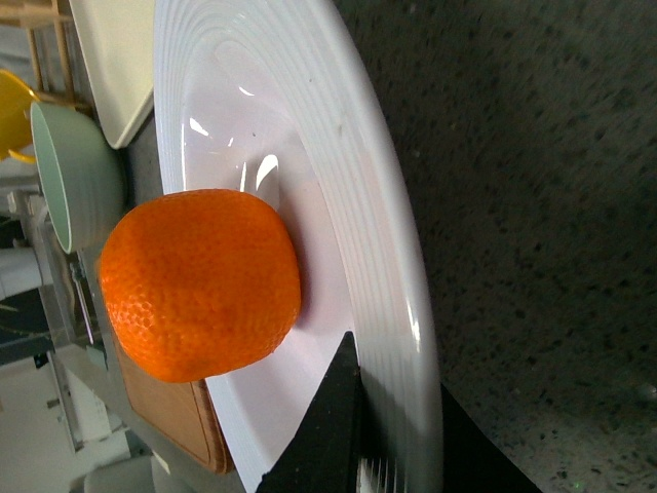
what is distance of the orange seen at (200, 282) to the camera
Tell me briefly.
4.9 inches from the camera.
Which is the far one, the spot at (205, 195) or the plate seen at (308, 123)? Tell me briefly.
Probably the spot at (205, 195).
Tell me the distance from the camera to the spot at (603, 439). Tell me briefly.
It's 4.1 inches away.
Please report the distance between the lens and the spot at (531, 239). Tell me briefly.
4.2 inches or so.
Tell me if the spot at (136, 234) is beyond 2.6 inches from the camera. (Y/N)
Y
How much is the distance from the orange seen at (200, 282) to the plate seen at (308, 123)? Tell me briefly.
About 2.8 inches.
Which one is closer up, the spot at (434, 431) or the spot at (506, 54)? Tell me briefly.
The spot at (434, 431) is closer.
What is the depth value of the spot at (536, 318)? Tell me briefly.
Estimated at 4.3 inches.
